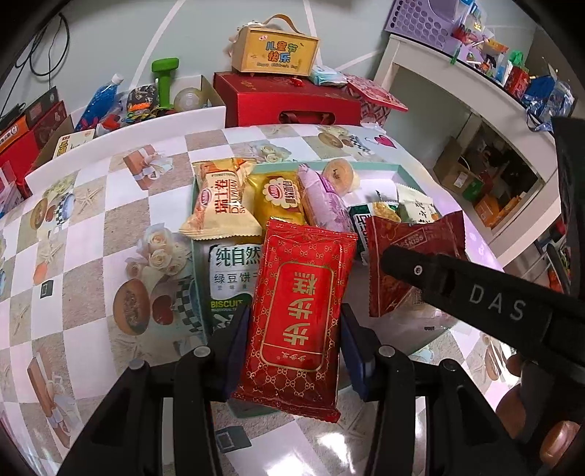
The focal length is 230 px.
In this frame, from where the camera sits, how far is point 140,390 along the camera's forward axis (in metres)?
0.05

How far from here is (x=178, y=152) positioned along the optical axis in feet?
0.87

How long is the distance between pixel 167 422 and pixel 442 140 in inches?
74.11

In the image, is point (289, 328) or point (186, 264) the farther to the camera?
point (186, 264)

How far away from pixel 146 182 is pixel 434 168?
188.4 centimetres

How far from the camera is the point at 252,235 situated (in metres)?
0.17

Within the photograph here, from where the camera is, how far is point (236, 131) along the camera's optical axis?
1.035ft

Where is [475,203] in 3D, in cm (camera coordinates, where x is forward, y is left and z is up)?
(130.4, -144.2, 37.8)

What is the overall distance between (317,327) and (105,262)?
210mm

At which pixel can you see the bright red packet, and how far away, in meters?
(297, 311), 0.117 meters

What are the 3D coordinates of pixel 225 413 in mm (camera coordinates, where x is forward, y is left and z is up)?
(130, 49, -119)

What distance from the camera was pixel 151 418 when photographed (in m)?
0.05

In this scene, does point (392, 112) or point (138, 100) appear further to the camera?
point (392, 112)

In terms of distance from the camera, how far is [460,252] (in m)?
0.12

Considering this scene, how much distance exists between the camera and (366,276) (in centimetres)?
20.4

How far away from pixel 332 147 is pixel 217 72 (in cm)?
44.0

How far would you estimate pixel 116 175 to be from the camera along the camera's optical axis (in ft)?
0.72

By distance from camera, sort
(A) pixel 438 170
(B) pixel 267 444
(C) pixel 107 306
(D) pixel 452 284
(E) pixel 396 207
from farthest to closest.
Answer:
(A) pixel 438 170 → (E) pixel 396 207 → (C) pixel 107 306 → (B) pixel 267 444 → (D) pixel 452 284
